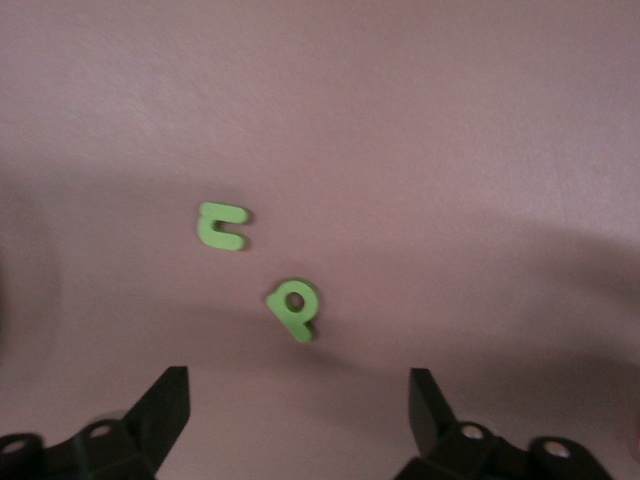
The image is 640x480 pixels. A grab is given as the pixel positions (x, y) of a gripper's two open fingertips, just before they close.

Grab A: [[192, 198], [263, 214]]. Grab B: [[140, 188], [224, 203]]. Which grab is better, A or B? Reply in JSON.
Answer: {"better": "A", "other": "finger_hits_object"}

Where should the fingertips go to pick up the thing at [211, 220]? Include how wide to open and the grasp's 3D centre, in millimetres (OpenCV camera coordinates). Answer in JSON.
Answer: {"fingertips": [[183, 216], [266, 233]], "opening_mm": 46, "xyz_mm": [-53, -10, 208]}

